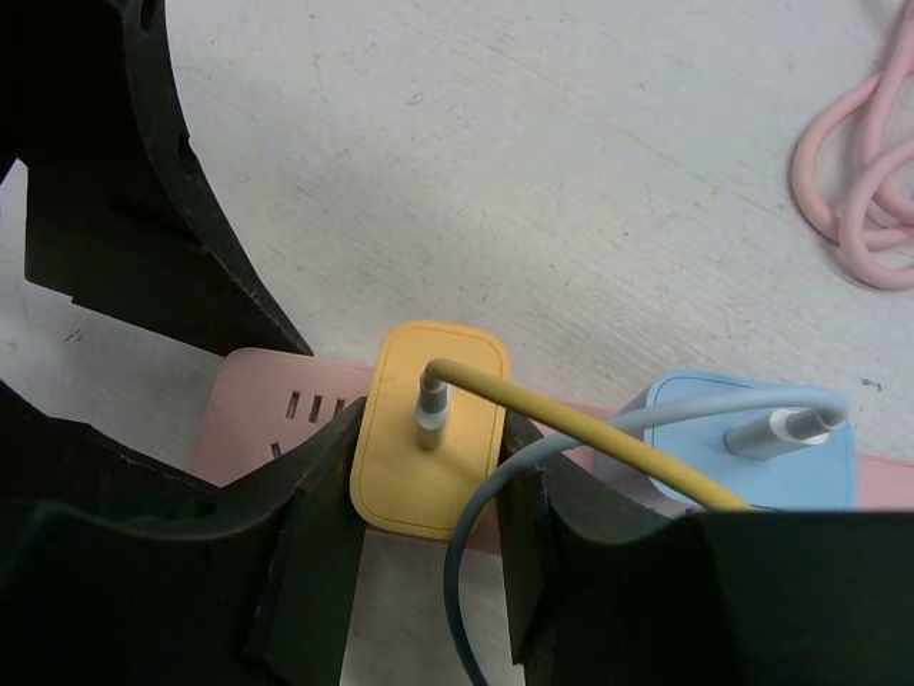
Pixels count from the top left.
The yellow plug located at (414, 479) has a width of three centimetres.
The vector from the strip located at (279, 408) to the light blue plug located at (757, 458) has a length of twelve centimetres.
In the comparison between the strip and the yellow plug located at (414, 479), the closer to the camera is the yellow plug.
